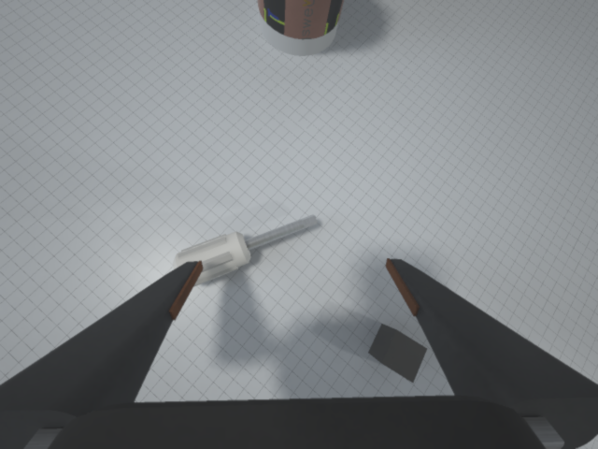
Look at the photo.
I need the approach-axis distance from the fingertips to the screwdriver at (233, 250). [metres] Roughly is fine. Something like 0.02 m.
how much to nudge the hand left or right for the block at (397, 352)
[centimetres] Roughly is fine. For the block at (397, 352): 6 cm right.
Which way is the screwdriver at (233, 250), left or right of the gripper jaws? Confirmed: left.
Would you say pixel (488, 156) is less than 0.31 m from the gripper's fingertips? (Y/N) Y.
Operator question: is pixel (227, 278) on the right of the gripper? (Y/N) N.
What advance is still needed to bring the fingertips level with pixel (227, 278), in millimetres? Something like 25 mm.
